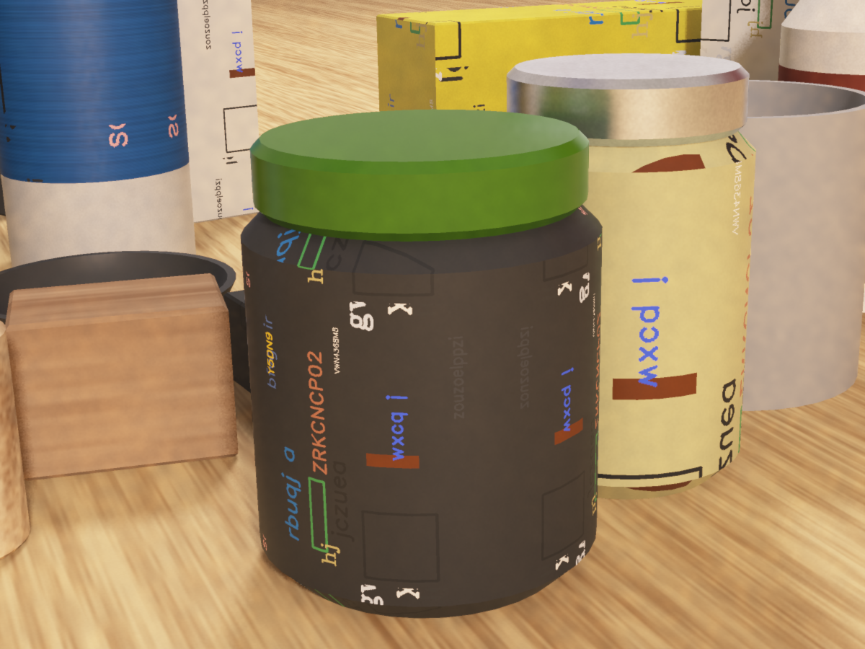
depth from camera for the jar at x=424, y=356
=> Approx. 9.8 inches.
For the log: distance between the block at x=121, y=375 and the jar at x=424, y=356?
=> Approx. 4.7 inches.
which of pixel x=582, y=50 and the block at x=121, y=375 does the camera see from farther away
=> Pixel x=582, y=50.
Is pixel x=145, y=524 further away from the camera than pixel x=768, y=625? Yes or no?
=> Yes.
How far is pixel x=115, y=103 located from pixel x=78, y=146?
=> Approx. 0.9 inches.
